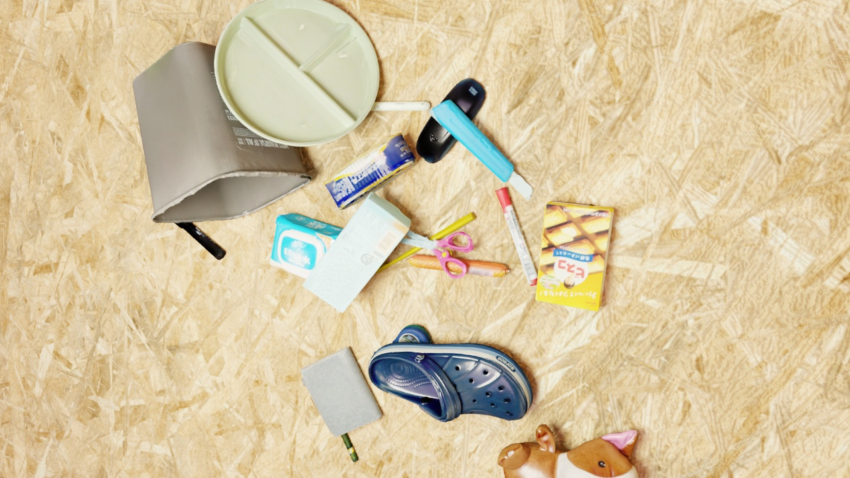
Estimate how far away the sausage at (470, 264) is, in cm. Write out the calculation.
Edge pixels: (407, 260), (509, 271)
True size across the view ≈ 15.3 cm
Size in pixels = √((509 − 407)² + (271 − 260)²) = 103 px
Focal length ≈ 610 px
Distance from the camera = focal length × true size / size in pixels = 610 × 15.3 / 103 = 90.6 cm
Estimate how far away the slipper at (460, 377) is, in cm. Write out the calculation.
Edge pixels: (371, 381), (530, 384)
True size across the view ≈ 23.3 cm
Size in pixels = √((530 − 371)² + (384 − 381)²) = 159 px
Distance from the camera = focal length × true size / size in pixels = 610 × 23.3 / 159 = 89.4 cm
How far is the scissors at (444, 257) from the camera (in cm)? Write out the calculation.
Edge pixels: (421, 247), (473, 247)
True size across the view ≈ 7.6 cm
Size in pixels = 473 − 421 = 52 px
Distance from the camera = focal length × true size / size in pixels = 610 × 7.6 / 52 = 89.2 cm
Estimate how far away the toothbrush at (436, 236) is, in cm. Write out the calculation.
Edge pixels: (378, 272), (475, 214)
True size across the view ≈ 17.1 cm
Size in pixels = √((475 − 378)² + (272 − 214)²) = 113 px
Distance from the camera = focal length × true size / size in pixels = 610 × 17.1 / 113 = 92.3 cm
